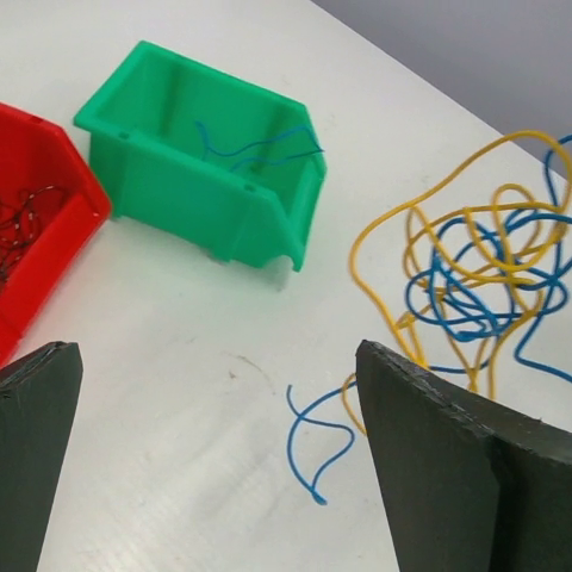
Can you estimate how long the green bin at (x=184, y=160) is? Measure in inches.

7.4 in

